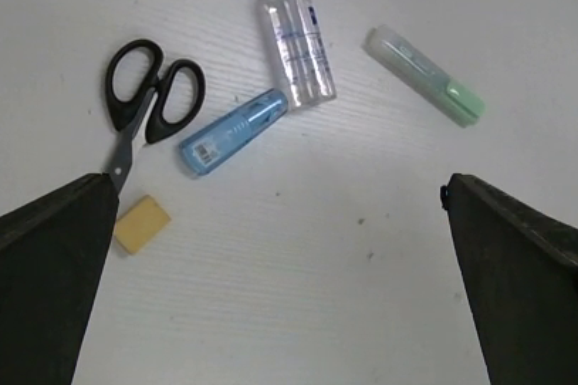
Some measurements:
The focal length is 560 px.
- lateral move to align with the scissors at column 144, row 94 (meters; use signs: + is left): +0.095
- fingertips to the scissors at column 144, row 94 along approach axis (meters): 0.159
